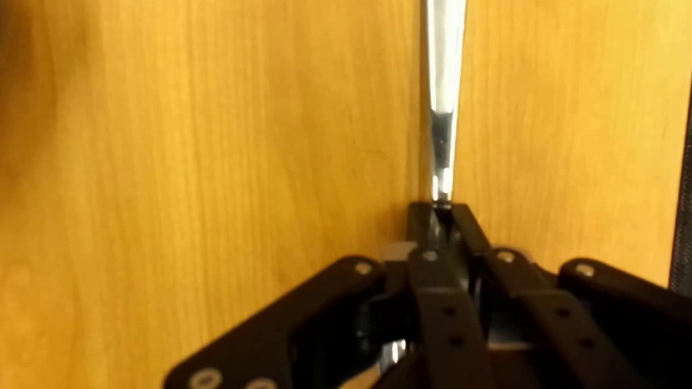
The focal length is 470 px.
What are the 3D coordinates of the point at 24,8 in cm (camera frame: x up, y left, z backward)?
(6.4, 11.0, -16.1)

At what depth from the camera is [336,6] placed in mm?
161

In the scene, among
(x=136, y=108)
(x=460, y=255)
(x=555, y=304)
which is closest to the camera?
(x=555, y=304)

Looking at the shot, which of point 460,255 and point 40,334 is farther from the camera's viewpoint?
point 40,334

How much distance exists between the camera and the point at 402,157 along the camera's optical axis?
0.17m

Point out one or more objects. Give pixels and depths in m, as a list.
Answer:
- shiny metal spoon (447,39): 0.158 m

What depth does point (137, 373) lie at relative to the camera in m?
0.18

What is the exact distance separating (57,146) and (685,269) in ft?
3.73

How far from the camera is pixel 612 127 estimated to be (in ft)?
0.55

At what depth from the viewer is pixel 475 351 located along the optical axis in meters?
0.08

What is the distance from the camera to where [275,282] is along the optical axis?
17.7 centimetres

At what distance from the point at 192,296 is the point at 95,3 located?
0.11 meters

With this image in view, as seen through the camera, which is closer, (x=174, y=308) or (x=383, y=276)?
(x=383, y=276)

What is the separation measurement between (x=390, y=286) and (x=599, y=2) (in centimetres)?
12.5

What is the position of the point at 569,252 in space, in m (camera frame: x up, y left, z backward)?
(-0.022, -0.084, -0.174)

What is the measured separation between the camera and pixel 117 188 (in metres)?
0.17

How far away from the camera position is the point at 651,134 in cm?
16.7

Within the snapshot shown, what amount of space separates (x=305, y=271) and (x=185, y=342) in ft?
0.18
